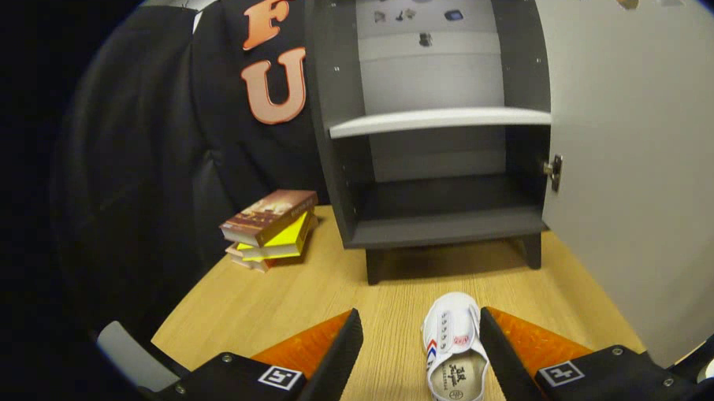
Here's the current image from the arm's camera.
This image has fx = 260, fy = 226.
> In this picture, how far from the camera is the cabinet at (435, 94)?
Roughly 21.7 inches.
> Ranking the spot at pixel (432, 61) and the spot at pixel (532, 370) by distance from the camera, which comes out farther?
The spot at pixel (432, 61).
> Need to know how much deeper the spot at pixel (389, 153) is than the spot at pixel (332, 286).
Roughly 5.3 inches.
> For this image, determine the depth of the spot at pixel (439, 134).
Roughly 22.5 inches.
